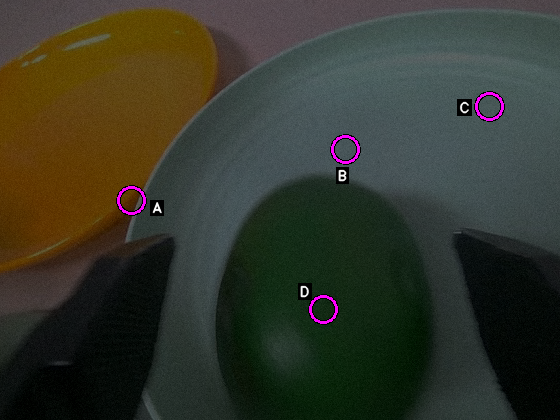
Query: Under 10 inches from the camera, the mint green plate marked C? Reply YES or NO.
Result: YES
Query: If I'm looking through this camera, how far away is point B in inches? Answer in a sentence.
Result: It's 6.8 inches away.
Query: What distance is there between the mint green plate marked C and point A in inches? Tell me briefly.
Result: About 6.1 inches apart.
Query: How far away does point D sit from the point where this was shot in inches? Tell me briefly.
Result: About 3.5 inches.
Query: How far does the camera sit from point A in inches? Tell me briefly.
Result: About 7.2 inches from the camera.
